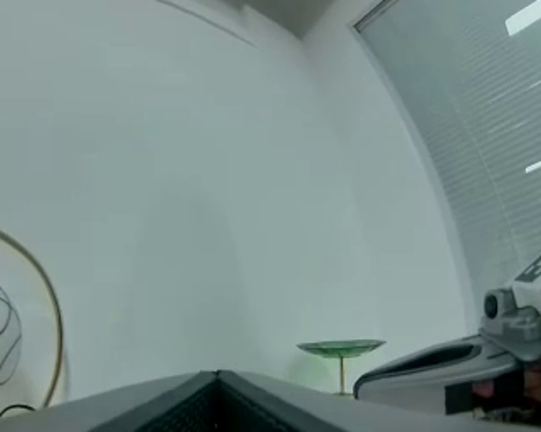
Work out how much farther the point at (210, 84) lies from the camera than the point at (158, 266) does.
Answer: roughly 11.7 inches
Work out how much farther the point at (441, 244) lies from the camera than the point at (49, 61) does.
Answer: roughly 14.3 inches
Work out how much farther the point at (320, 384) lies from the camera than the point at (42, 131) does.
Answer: roughly 8.1 inches
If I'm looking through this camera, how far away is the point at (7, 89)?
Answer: roughly 12.2 inches
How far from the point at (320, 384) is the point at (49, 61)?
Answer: roughly 38.5 inches
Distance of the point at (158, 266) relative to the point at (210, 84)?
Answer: roughly 22.0 inches
